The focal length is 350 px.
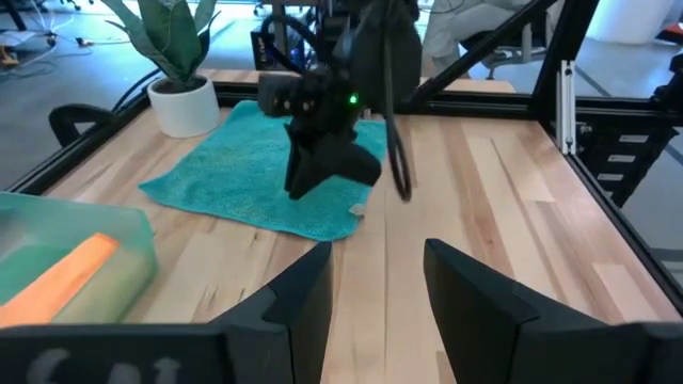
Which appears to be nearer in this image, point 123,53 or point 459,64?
point 459,64

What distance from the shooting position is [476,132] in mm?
589

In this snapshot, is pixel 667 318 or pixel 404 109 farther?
pixel 404 109

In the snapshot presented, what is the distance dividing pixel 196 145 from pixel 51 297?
31.4 cm

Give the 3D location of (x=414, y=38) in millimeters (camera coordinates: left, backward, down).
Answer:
(-58, -285, -130)

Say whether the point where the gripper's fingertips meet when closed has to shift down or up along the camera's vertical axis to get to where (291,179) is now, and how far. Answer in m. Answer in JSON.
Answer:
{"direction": "up", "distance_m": 0.039}

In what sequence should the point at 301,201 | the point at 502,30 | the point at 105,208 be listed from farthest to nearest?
the point at 502,30 → the point at 301,201 → the point at 105,208

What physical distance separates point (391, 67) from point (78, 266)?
1.052 ft

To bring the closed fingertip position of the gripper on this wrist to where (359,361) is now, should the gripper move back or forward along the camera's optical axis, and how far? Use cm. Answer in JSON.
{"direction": "forward", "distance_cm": 17.7}

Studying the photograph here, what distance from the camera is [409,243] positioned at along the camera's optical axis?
38.9cm

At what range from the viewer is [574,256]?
374 millimetres

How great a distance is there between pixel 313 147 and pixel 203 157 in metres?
0.224

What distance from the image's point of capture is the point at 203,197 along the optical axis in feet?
1.449

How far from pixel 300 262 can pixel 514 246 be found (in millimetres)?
362

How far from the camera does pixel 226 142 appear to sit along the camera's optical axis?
545 mm

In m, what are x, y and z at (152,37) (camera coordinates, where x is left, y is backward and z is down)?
(0.267, -0.474, -0.219)

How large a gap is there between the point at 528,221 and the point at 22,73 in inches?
152.58

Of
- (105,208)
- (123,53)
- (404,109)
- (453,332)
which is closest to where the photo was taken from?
(453,332)

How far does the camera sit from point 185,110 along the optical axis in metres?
0.541

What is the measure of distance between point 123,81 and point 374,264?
3.079 m

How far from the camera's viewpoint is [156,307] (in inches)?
12.60

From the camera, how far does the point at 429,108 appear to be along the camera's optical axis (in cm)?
63.1

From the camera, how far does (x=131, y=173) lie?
48.4 centimetres

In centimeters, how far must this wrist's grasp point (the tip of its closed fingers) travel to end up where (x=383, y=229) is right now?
29.9

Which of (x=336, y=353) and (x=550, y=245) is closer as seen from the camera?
(x=336, y=353)

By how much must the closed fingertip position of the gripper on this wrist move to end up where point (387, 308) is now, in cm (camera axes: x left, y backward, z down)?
(-3.1, -21.5, 8.7)

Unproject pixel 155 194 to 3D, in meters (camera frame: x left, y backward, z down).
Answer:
(0.244, -0.443, -0.002)
